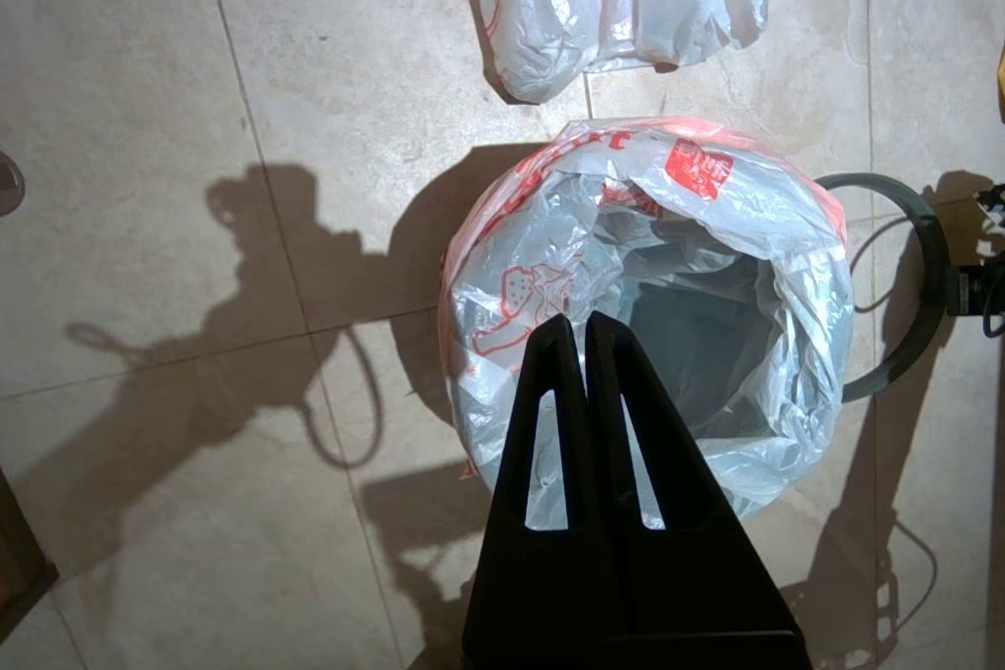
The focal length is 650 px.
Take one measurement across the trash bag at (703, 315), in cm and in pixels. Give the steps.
True size ≈ 24.6 cm
Opposite edges: (441, 284), (849, 333)
Size in the image = √((849 - 441)² + (333 - 284)²) = 411 px
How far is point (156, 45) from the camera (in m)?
0.556
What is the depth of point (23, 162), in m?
0.561
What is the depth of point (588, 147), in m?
0.350
